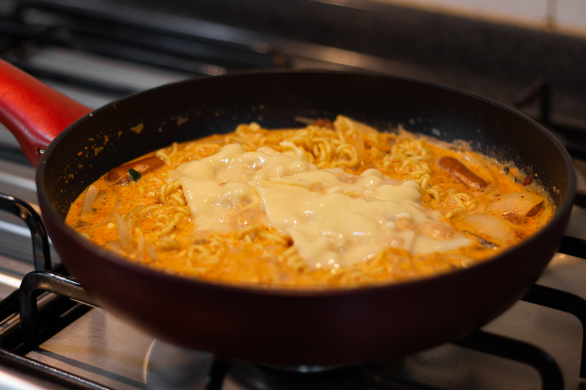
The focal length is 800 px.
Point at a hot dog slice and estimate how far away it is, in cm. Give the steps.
Location: (135, 166)
Endpoints: (106, 179), (162, 160)
Apparent size = √((162 - 106)² + (179 - 160)²) = 59 px
True size ≈ 3.7 cm
Distance from the camera = focal length × true size / apparent size = 800 × 3.7 / 59 = 50.2 cm
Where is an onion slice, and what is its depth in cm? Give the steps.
Location: (516, 204)
Endpoints: (486, 206), (542, 203)
Apparent size = √((542 - 486)² + (206 - 203)²) = 56 px
True size ≈ 3.2 cm
Distance from the camera = focal length × true size / apparent size = 800 × 3.2 / 56 = 45.7 cm
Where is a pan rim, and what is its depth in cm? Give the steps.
Location: (302, 292)
Endpoints: (44, 210), (572, 198)
Apparent size = √((572 - 44)² + (210 - 198)²) = 528 px
True size ≈ 22.1 cm
Distance from the camera = focal length × true size / apparent size = 800 × 22.1 / 528 = 33.5 cm
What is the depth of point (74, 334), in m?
0.430
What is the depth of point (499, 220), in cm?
45.3
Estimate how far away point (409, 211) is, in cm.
42.9
